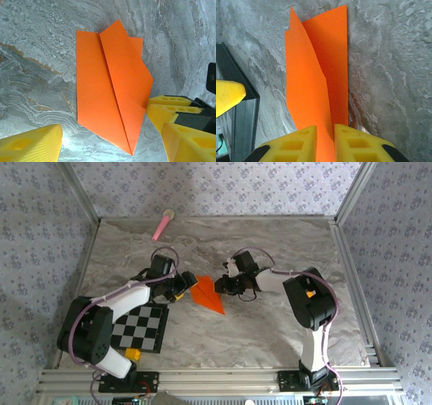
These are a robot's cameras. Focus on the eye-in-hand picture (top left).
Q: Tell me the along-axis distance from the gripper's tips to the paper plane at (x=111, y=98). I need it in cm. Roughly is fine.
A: 8 cm
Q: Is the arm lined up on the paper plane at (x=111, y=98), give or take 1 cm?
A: no
